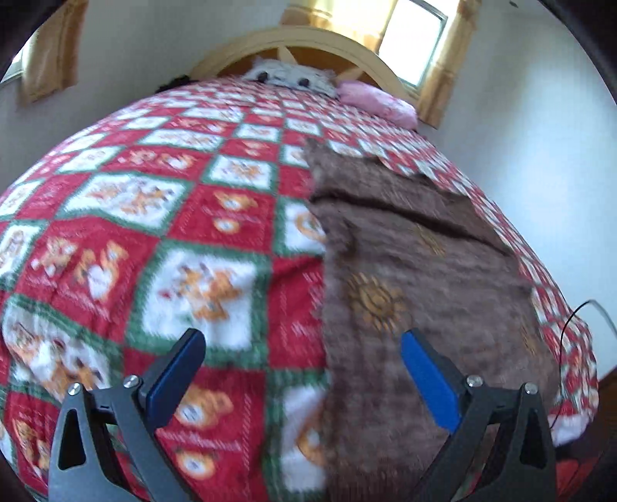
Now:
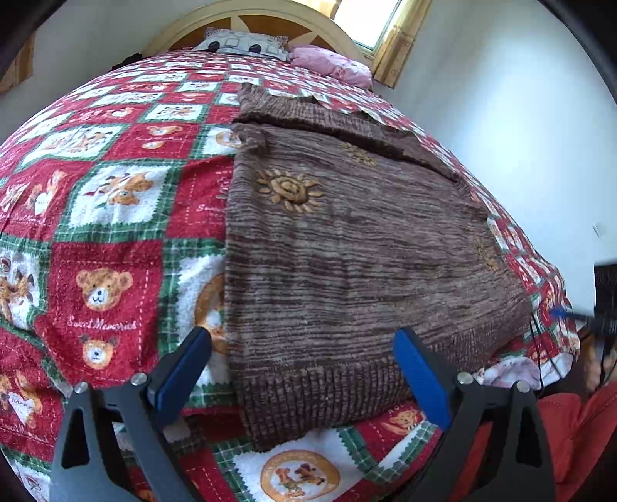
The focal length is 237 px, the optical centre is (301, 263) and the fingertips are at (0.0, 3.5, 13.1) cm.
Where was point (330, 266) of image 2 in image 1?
[411, 386]
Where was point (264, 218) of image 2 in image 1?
[359, 343]
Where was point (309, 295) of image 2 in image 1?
[392, 415]
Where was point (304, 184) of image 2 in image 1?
[390, 296]
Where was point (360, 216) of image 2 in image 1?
[436, 327]
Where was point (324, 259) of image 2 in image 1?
[407, 381]
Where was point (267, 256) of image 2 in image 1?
[362, 384]
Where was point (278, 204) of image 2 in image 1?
[370, 323]
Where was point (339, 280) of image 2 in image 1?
[416, 397]
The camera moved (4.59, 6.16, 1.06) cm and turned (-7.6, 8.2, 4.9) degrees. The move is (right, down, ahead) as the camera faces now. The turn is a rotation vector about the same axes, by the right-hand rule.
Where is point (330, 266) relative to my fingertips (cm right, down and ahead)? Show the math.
In image 1: (411, 386)
Lens distortion: too large to triangulate
Estimated depth: about 15.2 cm
Right of the camera = (x - centre x) * depth / focal length = (330 - 301) * 15.2 / 237 = 1.9 cm
Down from the camera = (y - centre y) * depth / focal length = (266 - 263) * 15.2 / 237 = 0.2 cm
Offset = (right, down, depth) - fingertips = (1.9, 0.2, 15.2) - (0.0, 3.5, 13.1) = (1.9, -3.3, 2.1) cm
Would closing now pinch that exact spot? no
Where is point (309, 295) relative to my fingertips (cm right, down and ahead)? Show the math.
In image 1: (392, 415)
Lens distortion: too large to triangulate
Estimated depth: about 13.8 cm
Right of the camera = (x - centre x) * depth / focal length = (309 - 301) * 13.8 / 237 = 0.5 cm
Down from the camera = (y - centre y) * depth / focal length = (295 - 263) * 13.8 / 237 = 1.9 cm
Offset = (right, down, depth) - fingertips = (0.5, 1.9, 13.8) - (0.0, 3.5, 13.1) = (0.5, -1.6, 0.7) cm
Would closing now pinch that exact spot? maybe
